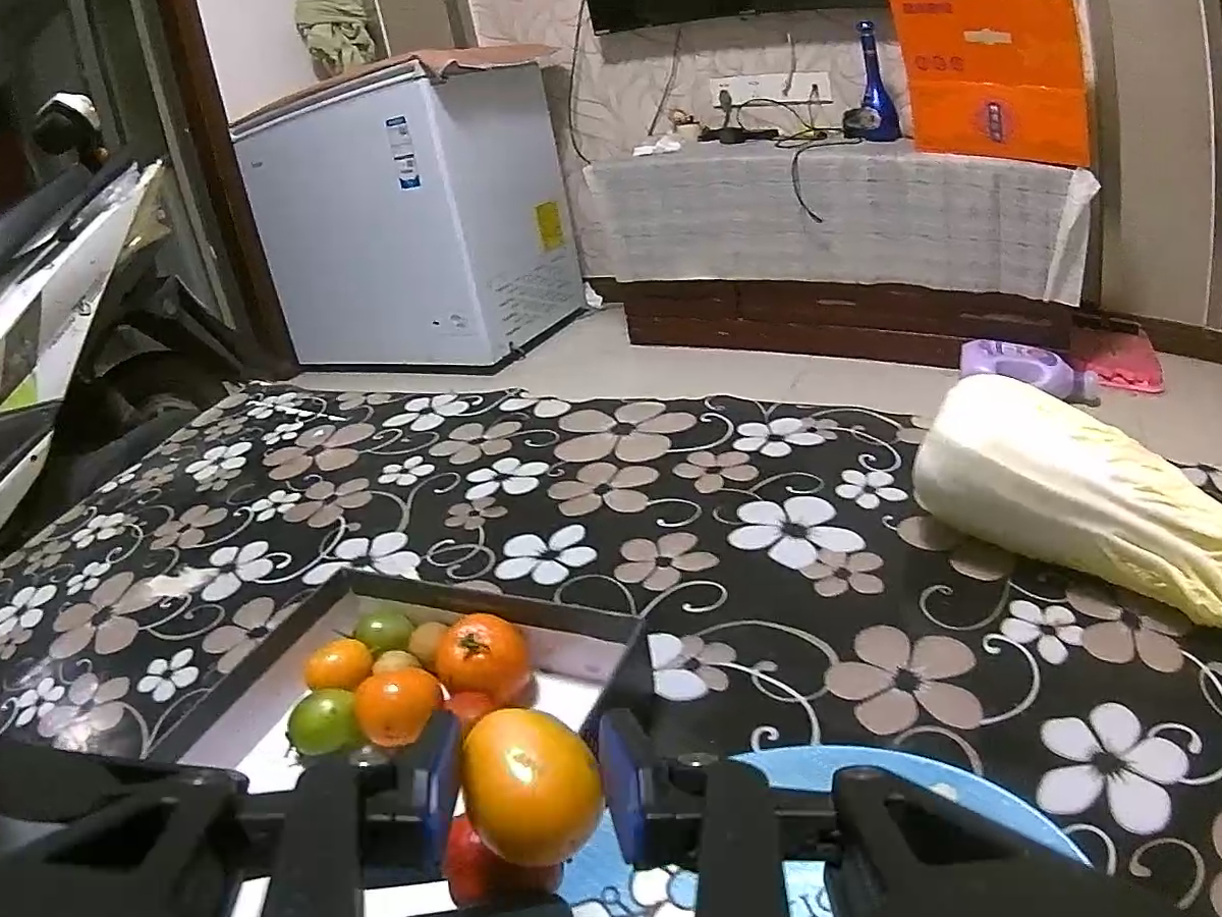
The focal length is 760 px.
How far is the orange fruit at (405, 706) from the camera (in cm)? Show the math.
True size ≈ 3.8 cm
Opposite edges: (355, 716), (442, 699)
Apparent size = √((442 - 355)² + (716 - 699)²) = 89 px
Distance = focal length × true size / apparent size = 760 × 3.8 / 89 = 32.4 cm
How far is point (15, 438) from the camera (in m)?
1.005
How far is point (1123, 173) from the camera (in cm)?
125.6
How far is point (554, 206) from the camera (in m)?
2.089
